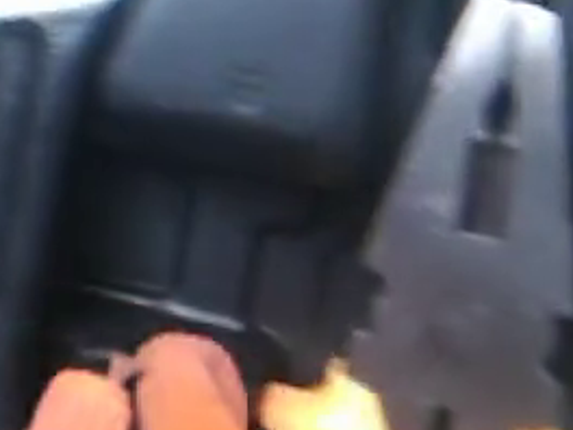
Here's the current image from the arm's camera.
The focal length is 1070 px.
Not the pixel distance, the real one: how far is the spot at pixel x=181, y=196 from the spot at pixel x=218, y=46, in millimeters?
24
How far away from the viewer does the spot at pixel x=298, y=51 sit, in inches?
5.1
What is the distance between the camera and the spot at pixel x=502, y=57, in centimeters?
13.2
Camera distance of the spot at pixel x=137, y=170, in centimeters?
14.5
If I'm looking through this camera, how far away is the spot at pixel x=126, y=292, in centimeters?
14.8
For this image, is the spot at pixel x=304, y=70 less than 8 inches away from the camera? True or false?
true
